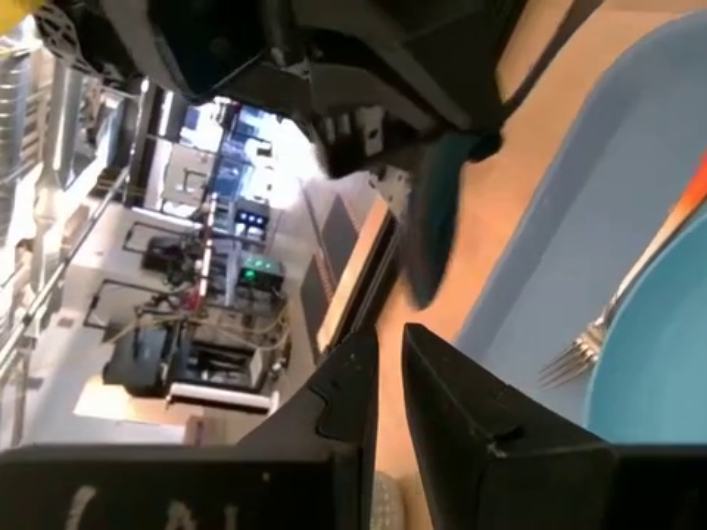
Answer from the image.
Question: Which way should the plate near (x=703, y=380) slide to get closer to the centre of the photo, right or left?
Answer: Left.

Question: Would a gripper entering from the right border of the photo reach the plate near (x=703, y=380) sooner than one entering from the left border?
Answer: Yes.

